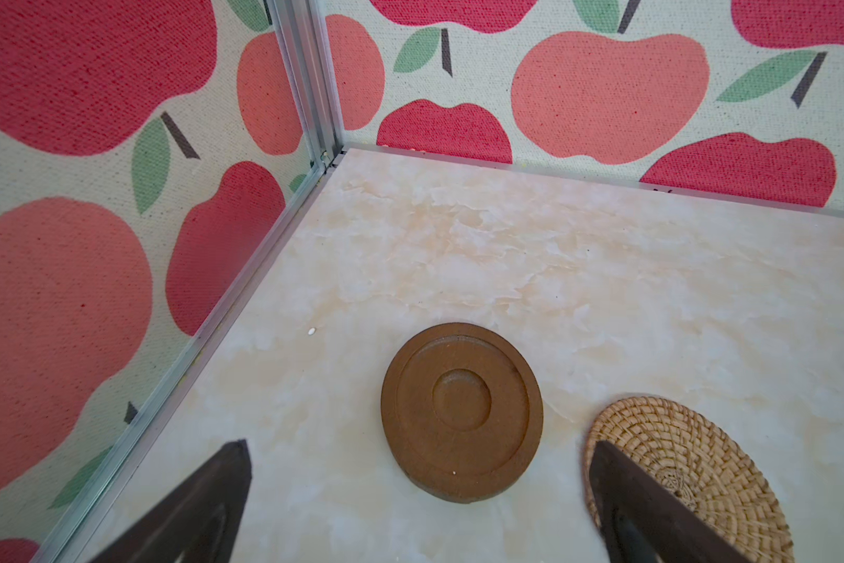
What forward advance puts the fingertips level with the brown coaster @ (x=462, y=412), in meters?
0.107 m.
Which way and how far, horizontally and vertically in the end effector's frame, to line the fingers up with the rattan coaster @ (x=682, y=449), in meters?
0.168 m to the right, 0.113 m down.
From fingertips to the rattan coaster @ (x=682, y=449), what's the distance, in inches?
8.6 in.
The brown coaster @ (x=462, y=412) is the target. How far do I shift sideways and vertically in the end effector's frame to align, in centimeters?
3.2 cm to the right, 10.8 cm down.
